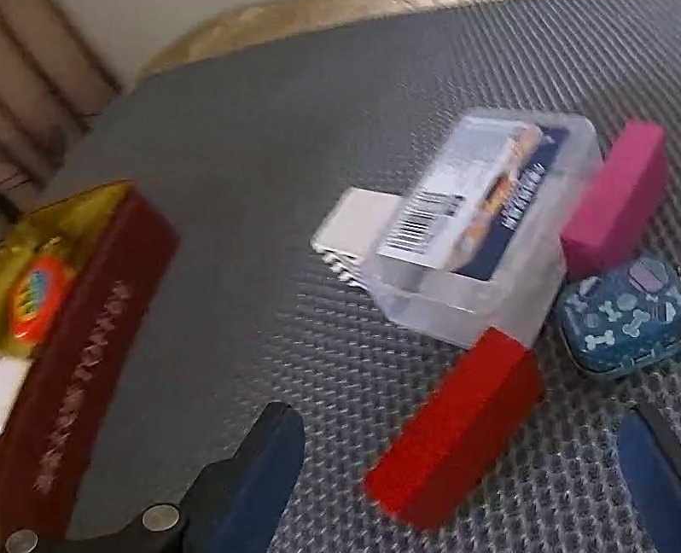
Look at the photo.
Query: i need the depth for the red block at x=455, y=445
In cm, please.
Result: around 12.2 cm
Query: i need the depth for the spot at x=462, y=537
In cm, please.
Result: around 12.3 cm
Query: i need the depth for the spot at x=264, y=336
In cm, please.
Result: around 20.2 cm
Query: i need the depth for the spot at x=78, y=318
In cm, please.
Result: around 21.7 cm
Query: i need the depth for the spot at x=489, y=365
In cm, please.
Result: around 12.9 cm
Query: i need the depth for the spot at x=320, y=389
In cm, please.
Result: around 17.3 cm
